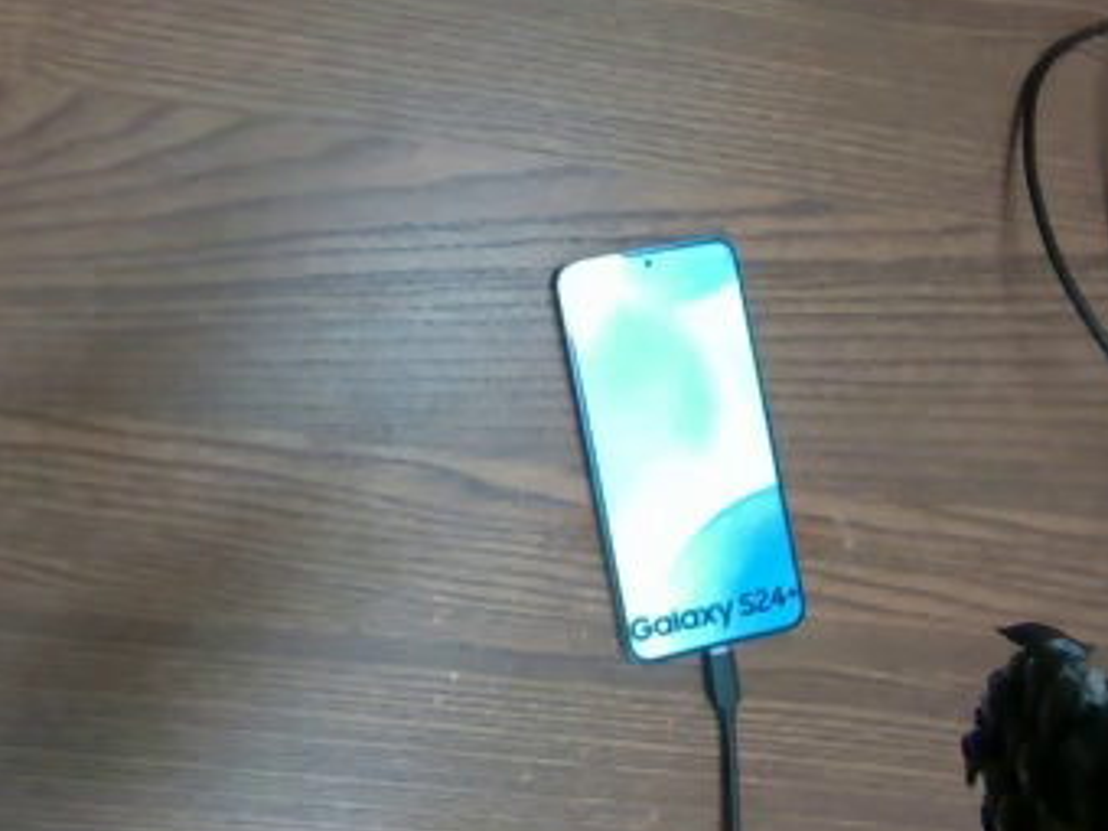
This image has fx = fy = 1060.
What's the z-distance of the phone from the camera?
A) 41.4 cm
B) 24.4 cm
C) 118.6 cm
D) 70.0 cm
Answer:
A) 41.4 cm
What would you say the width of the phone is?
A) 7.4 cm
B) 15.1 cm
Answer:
A) 7.4 cm
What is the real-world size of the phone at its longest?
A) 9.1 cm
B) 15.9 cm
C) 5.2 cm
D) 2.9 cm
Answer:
B) 15.9 cm
